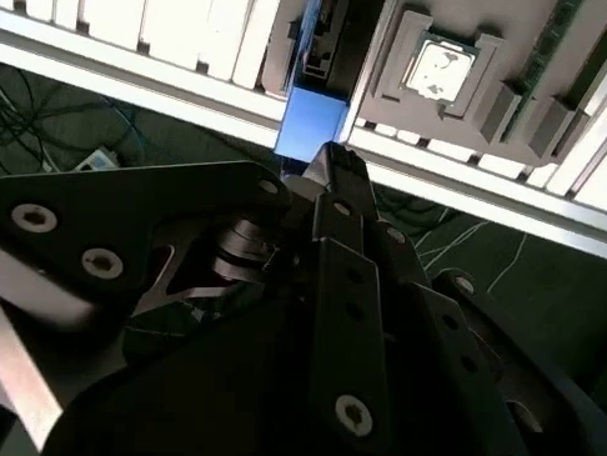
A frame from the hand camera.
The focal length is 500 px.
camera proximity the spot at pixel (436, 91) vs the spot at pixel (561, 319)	the spot at pixel (436, 91)
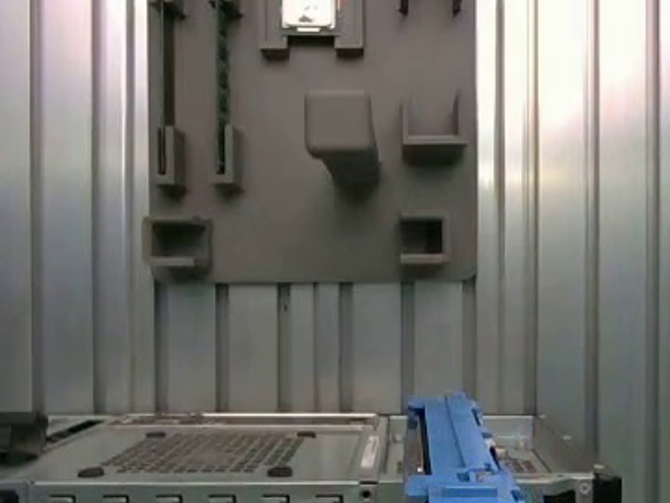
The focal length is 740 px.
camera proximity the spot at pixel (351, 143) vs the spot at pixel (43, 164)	the spot at pixel (351, 143)
